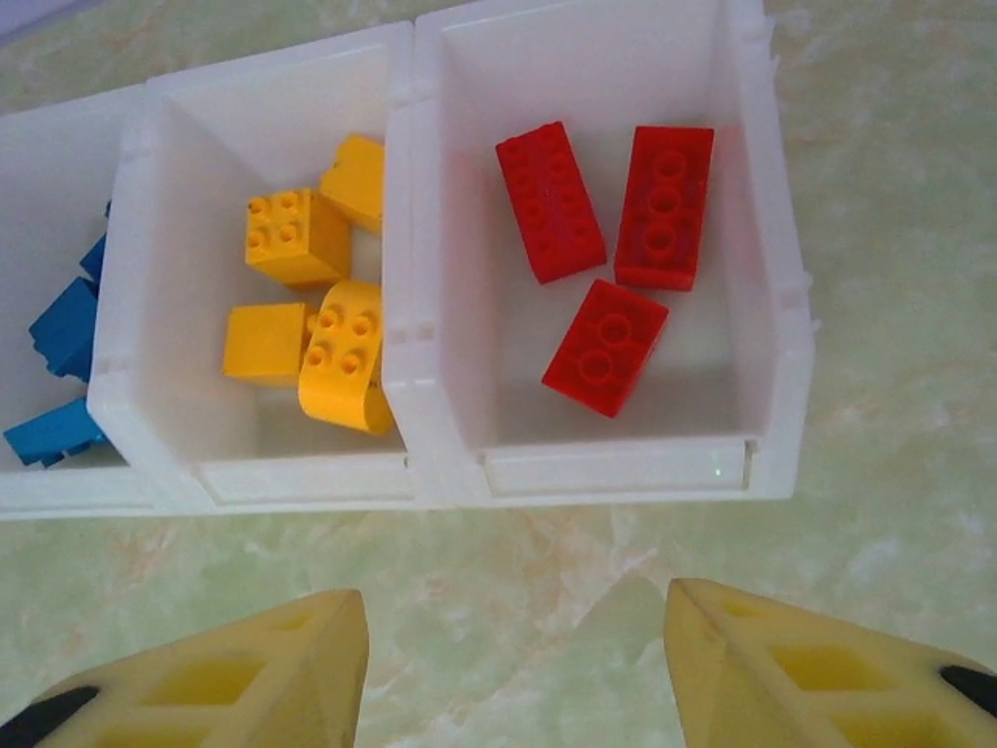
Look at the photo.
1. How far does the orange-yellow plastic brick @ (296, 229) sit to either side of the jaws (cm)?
left 9.2 cm
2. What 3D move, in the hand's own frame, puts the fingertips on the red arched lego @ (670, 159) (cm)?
right 6.7 cm, then up 4.8 cm, then forward 19.2 cm
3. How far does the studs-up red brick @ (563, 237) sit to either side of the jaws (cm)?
right 2.3 cm
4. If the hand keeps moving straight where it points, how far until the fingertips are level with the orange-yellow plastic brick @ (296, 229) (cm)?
around 19.6 cm
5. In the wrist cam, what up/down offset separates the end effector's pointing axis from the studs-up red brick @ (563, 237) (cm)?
up 1.8 cm
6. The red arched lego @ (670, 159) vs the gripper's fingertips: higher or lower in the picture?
higher
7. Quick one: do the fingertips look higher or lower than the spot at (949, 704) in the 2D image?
higher
